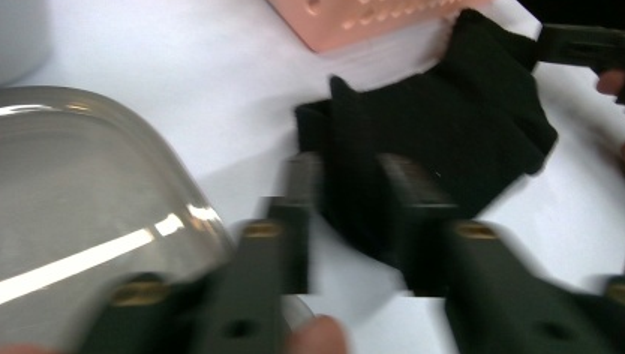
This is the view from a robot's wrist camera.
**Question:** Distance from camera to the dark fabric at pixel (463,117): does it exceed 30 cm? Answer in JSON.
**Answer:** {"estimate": false}

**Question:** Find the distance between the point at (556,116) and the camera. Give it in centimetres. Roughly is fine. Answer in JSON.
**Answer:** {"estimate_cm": 25}

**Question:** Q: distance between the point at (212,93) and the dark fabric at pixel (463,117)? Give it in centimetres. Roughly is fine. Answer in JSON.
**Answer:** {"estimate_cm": 14}

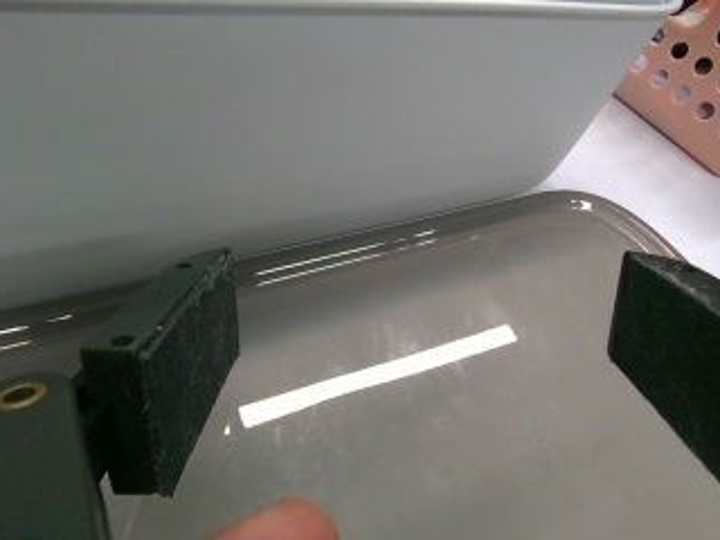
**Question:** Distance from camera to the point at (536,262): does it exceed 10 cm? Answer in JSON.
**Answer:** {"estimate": true}

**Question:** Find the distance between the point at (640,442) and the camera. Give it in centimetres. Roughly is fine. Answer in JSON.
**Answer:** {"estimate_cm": 14}

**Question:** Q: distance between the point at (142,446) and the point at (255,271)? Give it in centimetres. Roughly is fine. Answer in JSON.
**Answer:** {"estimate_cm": 8}

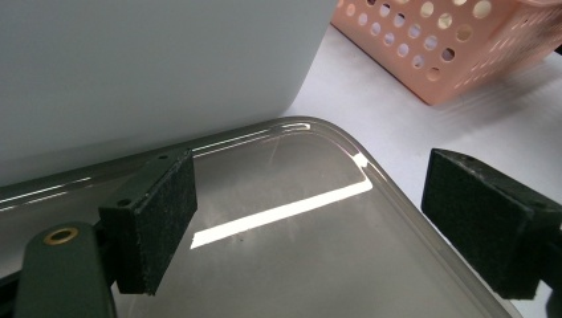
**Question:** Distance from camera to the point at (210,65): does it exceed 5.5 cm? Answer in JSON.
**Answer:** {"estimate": true}

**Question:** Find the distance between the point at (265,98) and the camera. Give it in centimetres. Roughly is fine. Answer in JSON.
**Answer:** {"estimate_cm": 14}

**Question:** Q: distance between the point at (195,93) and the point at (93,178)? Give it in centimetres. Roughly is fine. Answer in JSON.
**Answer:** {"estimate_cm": 5}

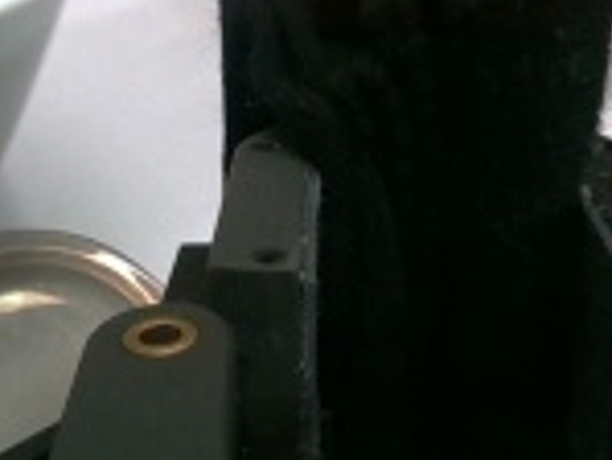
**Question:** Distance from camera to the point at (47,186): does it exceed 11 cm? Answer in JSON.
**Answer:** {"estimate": true}

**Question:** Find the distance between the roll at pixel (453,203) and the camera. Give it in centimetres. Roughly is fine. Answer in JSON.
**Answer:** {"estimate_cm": 9}

